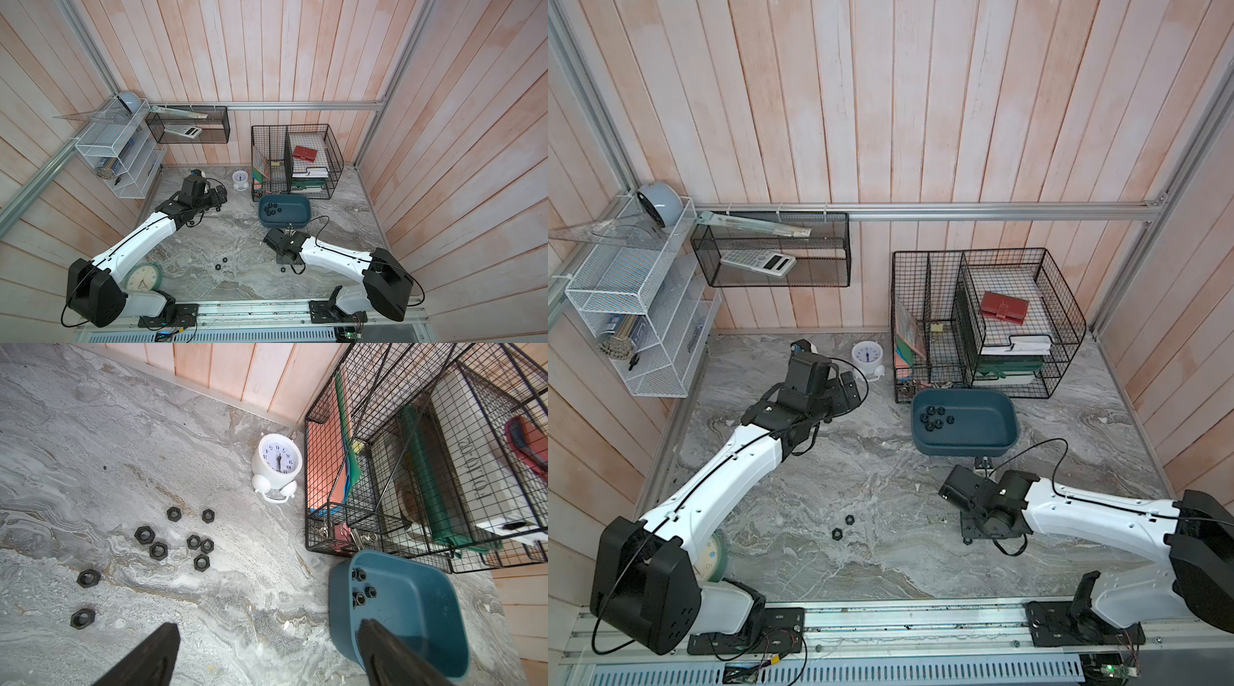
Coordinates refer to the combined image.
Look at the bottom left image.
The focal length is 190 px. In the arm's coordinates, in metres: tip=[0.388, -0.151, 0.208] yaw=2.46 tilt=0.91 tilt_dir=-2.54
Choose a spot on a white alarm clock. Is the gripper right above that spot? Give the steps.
White alarm clock: at (277, 461)
Where the gripper would land: (219, 612)
Offset right in the image ≈ 0.075 m
Offset up in the image ≈ 0.230 m
Image right, in the arm's axes = (cos(yaw), sin(yaw)) = (cos(2.46), sin(2.46)) = (-0.777, 0.630)
Image up, in the arm's axes = (-sin(yaw), cos(yaw)) = (-0.630, -0.777)
Move = offset right · image right + offset up · image up = 0.075 · (-0.777, 0.630) + 0.230 · (-0.630, -0.777) = (-0.203, -0.131) m
Target = tip + move = (0.388, -0.151) + (-0.203, -0.131) = (0.185, -0.282) m
Length of the move = √((-0.203)² + (-0.131)²) = 0.242 m
Lined up (within 0.02 m)? 0.242 ≥ 0.02, so no
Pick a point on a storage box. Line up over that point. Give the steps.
Storage box: at (415, 610)
Where the gripper would land: (219, 612)
Offset right in the image ≈ 0.379 m
Offset up in the image ≈ -0.003 m
Image right, in the arm's axes = (cos(yaw), sin(yaw)) = (cos(2.46), sin(2.46)) = (-0.777, 0.630)
Image up, in the arm's axes = (-sin(yaw), cos(yaw)) = (-0.630, -0.777)
Move = offset right · image right + offset up · image up = 0.379 · (-0.777, 0.630) + (-0.003) · (-0.630, -0.777) = (-0.293, 0.241) m
Target = tip + move = (0.388, -0.151) + (-0.293, 0.241) = (0.095, 0.090) m
Length of the move = √((-0.293)² + 0.241²) = 0.379 m
Lined up before the move (within 0.02 m)? 0.379 ≥ 0.02, so no
